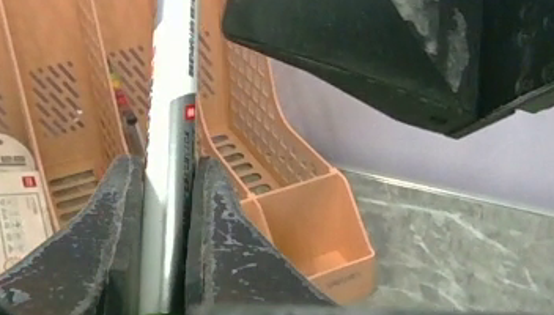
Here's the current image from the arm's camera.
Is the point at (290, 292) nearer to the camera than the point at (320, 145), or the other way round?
The point at (290, 292).
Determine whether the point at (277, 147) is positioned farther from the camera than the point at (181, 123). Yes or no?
Yes.
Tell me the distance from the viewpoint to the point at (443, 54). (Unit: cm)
About 19.5 centimetres.
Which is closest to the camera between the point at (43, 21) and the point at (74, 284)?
The point at (74, 284).
